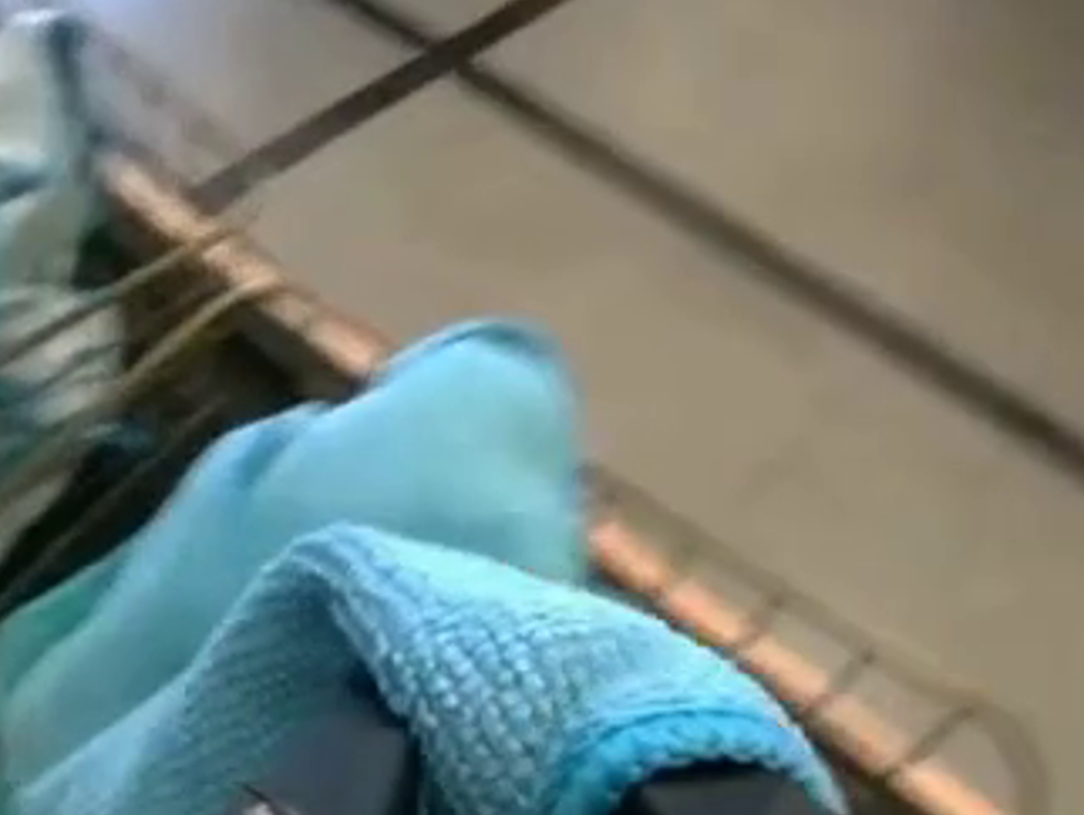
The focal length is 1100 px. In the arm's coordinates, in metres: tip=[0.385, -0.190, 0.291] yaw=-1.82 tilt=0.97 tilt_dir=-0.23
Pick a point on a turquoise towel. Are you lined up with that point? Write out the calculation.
Turquoise towel: at (469, 678)
Where the gripper would land if it went straight down: (502, 710)
Error right in the picture ≈ -0.005 m
Error up in the picture ≈ -0.006 m, ignoring height (the point only appears above the landing spot because of the viewpoint)
Picture right, in the arm's axes = (cos(yaw), sin(yaw)) = (cos(-1.82), sin(-1.82)) = (-0.247, -0.969)
Picture up, in the arm's axes = (-sin(yaw), cos(yaw)) = (0.969, -0.247)
Move = error right · picture right + error up · picture up = -0.005 · (-0.247, -0.969) + (-0.006) · (0.969, -0.247) = (-0.005, 0.006) m
Target = tip + move = (0.385, -0.190) + (-0.005, 0.006) = (0.380, -0.184) m
Length of the move = √((-0.005)² + 0.006²) = 0.008 m
Lined up (within 0.02 m)? 0.008 < 0.02, so yes
